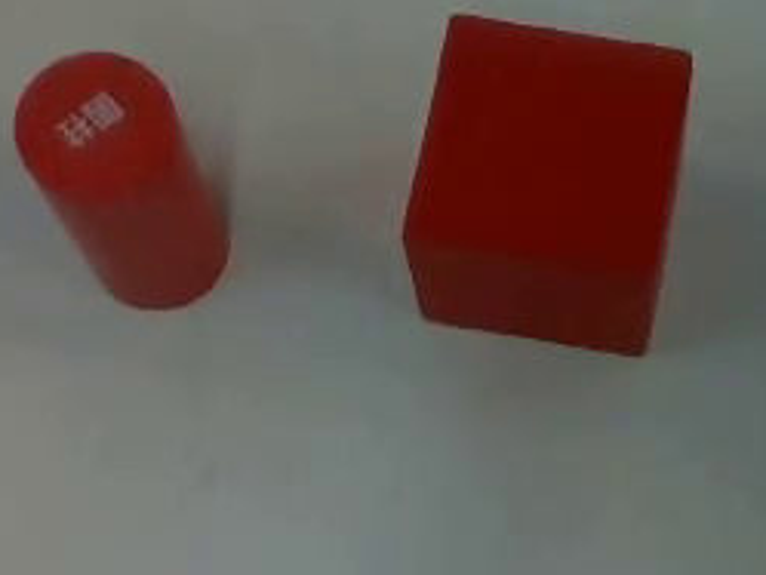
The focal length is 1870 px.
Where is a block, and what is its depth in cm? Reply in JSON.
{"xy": [539, 204], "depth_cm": 34.6}
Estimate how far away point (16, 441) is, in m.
0.385
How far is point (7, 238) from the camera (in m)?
0.399
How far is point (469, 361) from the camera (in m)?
0.391
